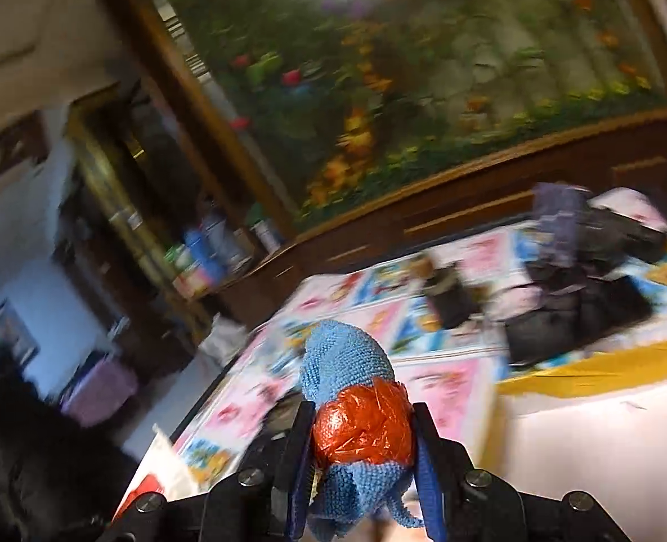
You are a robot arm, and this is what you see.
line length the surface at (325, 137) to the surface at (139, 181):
157.0 cm.
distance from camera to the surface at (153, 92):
154.3 cm.
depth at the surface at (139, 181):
218.3 cm.
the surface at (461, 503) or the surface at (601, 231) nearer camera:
The surface at (461, 503).
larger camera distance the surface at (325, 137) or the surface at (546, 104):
The surface at (325, 137).
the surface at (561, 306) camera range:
29.6 cm.
